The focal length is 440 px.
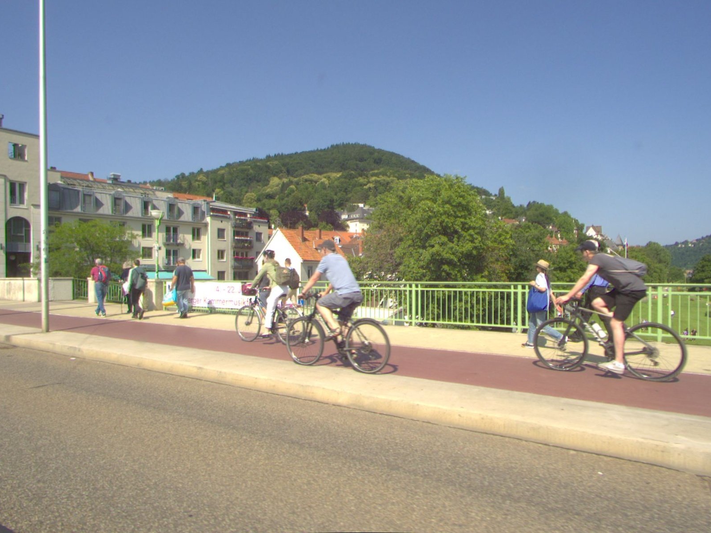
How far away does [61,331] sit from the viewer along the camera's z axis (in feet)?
34.1

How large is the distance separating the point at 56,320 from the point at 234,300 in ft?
16.2

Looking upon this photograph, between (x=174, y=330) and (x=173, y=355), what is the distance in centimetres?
309

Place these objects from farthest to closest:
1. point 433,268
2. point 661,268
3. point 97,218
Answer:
point 97,218 → point 433,268 → point 661,268

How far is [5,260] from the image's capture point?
41460mm

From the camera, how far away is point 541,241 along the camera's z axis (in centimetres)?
5996

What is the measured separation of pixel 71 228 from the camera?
39.3m

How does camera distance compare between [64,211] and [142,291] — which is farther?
[64,211]

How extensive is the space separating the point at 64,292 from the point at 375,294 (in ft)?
69.5

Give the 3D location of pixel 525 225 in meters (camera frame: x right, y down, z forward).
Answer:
(23.91, -5.54, 61.07)

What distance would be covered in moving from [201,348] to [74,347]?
2.76 m

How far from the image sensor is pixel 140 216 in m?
51.5

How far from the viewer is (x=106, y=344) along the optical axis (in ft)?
27.7

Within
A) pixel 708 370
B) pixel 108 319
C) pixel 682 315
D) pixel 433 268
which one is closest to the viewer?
pixel 708 370

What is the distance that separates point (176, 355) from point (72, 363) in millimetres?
1934

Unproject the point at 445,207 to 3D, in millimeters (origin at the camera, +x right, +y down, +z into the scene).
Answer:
(6668, -4209, 32439)

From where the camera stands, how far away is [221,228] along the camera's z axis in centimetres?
5946

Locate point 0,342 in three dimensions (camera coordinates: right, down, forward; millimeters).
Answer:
(-8124, 1679, 10062)

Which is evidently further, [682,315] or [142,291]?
[142,291]

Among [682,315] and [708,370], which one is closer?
[708,370]

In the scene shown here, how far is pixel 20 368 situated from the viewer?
285 inches

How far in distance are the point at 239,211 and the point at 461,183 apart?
39.7 metres

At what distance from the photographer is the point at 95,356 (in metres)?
8.14
